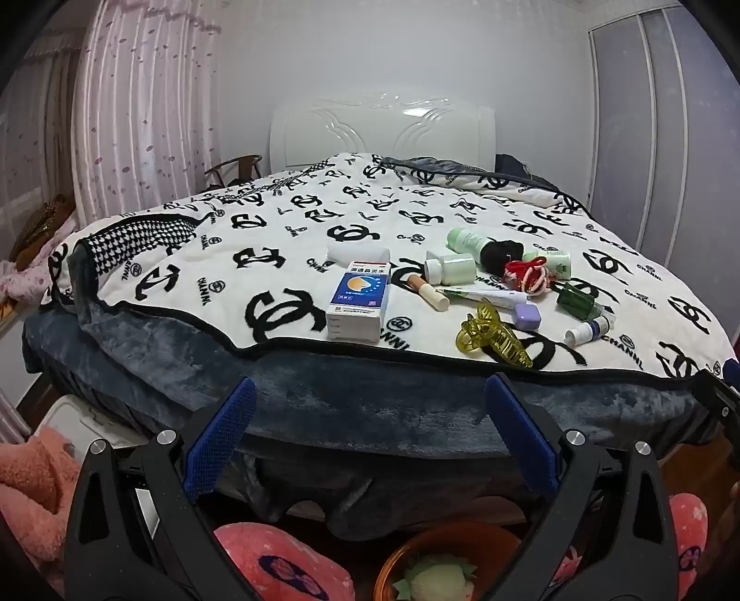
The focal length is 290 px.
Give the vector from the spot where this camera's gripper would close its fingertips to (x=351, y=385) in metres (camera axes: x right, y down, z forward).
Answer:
(-0.018, 0.038, 0.106)

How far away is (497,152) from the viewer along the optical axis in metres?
1.94

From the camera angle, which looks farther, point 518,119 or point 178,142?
point 518,119

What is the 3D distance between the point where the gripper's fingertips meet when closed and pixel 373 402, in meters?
0.11

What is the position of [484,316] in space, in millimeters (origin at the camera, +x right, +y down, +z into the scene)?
(117, 17, 282)

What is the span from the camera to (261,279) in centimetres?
38.6

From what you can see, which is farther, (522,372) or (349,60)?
(349,60)

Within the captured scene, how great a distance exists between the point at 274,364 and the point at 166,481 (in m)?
0.21

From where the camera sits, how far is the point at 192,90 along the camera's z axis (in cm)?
148.4

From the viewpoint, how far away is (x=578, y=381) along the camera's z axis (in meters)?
0.22

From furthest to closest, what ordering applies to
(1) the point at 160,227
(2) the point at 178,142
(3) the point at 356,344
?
(2) the point at 178,142 → (1) the point at 160,227 → (3) the point at 356,344

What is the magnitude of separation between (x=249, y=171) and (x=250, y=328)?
2.47 m

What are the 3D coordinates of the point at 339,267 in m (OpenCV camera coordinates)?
(-0.051, -0.050, 0.430)

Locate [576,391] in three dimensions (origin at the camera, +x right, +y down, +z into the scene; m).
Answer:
(0.195, 0.088, 0.212)

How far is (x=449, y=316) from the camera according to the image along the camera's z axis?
31.3cm

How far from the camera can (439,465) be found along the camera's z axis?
211 millimetres

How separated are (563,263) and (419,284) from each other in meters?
0.24

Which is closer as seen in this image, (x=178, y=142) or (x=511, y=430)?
(x=511, y=430)

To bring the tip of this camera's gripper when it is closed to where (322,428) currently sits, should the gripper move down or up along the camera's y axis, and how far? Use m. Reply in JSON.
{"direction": "down", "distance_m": 0.071}

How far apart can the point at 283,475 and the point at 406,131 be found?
2.23m

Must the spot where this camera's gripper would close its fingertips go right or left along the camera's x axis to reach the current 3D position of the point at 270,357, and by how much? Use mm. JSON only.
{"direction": "left", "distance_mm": 100}

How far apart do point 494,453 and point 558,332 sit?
0.538 feet

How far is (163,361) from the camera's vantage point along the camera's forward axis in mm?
259

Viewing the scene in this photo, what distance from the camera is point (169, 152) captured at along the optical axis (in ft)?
4.71

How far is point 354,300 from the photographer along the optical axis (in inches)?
11.17

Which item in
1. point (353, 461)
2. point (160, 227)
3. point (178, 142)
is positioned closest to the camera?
point (353, 461)

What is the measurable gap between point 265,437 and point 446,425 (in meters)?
0.16
